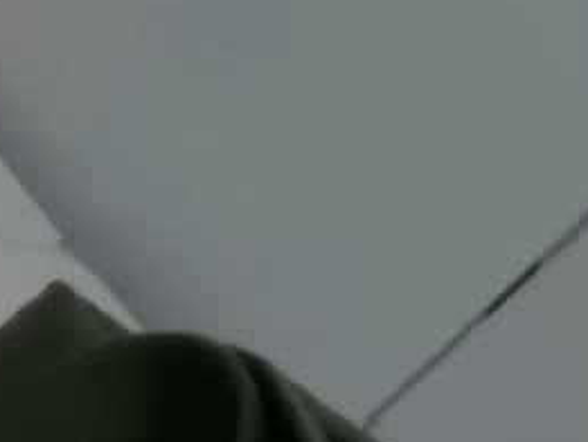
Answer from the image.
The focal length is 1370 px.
distance camera point [417, 323]
Use a full sentence.

The camera's distance to point [417, 323] comes out to 0.849m.

distance camera point [192, 231]
Use a full sentence.

The camera's distance to point [192, 231] comes out to 0.893m.

distance camera point [129, 267]
Use a full sentence.

The camera's distance to point [129, 267] comes out to 0.901m.

